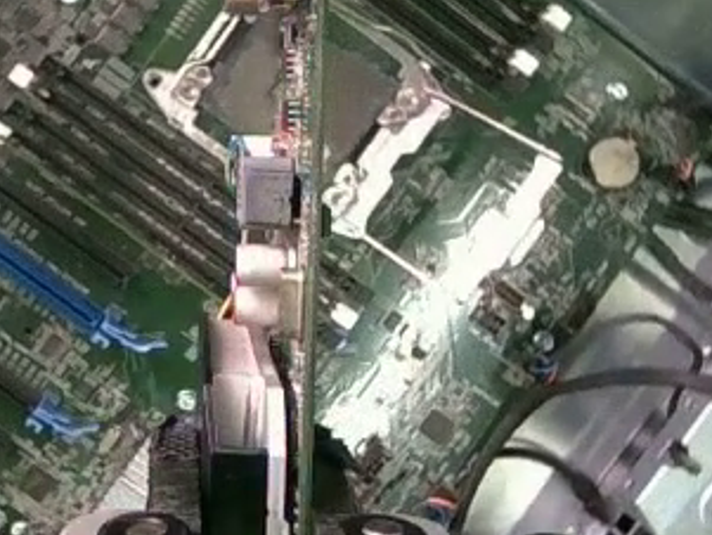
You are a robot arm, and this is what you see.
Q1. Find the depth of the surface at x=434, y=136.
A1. 36.2 centimeters.

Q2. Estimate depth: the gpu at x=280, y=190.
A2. I'd say 14.6 centimeters.

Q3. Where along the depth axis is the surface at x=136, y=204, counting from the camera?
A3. Estimated at 34.7 centimeters.

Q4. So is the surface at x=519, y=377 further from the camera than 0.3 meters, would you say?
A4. Yep

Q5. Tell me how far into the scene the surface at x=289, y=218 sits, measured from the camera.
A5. Looks like 14.4 centimeters.

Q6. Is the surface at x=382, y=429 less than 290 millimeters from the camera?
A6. Nope

